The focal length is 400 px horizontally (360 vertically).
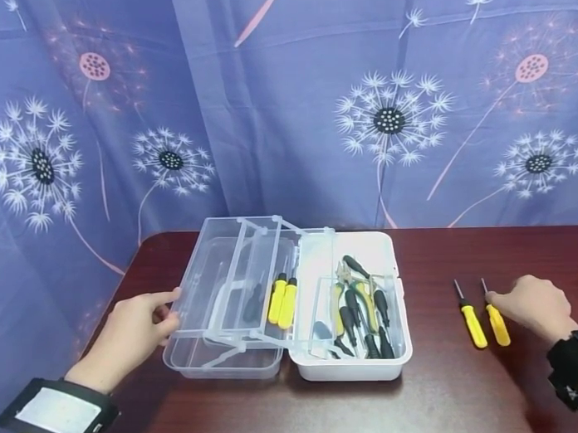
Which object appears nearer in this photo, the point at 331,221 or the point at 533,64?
the point at 533,64

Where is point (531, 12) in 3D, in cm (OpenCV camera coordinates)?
(31.0, -28.9, 49.6)

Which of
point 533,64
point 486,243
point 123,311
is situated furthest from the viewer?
point 486,243

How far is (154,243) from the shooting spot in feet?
2.588

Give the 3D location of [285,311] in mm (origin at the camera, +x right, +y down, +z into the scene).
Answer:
(-5, 143, 532)

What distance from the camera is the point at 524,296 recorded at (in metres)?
0.478

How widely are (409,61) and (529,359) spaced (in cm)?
48.2

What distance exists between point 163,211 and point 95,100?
0.245 m

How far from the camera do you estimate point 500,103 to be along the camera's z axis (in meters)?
0.576

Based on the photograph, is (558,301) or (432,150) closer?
(558,301)

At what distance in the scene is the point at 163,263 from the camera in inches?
30.33

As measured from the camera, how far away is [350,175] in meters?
0.684

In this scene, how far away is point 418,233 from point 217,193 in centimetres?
40.0

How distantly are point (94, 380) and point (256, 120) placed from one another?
1.390ft

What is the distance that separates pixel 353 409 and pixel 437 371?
5.11 inches

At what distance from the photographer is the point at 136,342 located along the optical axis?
0.415 meters

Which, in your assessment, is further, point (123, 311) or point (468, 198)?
point (468, 198)

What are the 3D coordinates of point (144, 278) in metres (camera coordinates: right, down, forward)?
(-0.262, 0.126, 0.738)

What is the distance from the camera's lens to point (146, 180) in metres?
0.729

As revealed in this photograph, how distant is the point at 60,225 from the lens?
0.539 m

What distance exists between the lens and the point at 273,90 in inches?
22.71

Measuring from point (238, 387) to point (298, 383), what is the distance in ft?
0.265

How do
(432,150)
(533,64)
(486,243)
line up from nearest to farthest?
1. (533,64)
2. (432,150)
3. (486,243)
